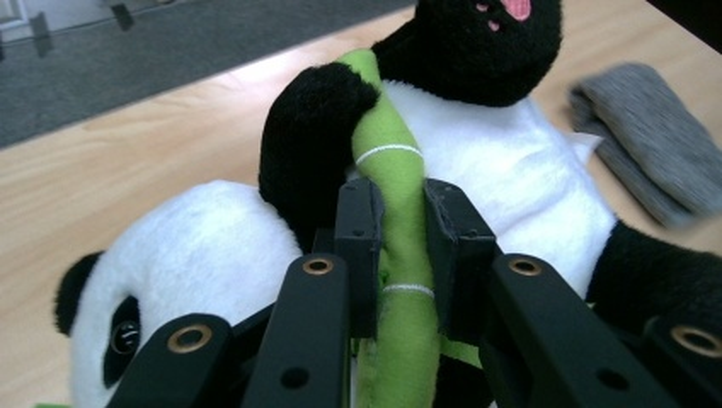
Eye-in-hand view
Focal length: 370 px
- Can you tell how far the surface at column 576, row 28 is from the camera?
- 397 millimetres
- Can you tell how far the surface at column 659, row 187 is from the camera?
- 287 millimetres
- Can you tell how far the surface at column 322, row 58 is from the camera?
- 347 millimetres
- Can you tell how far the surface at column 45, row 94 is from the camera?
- 1092 millimetres
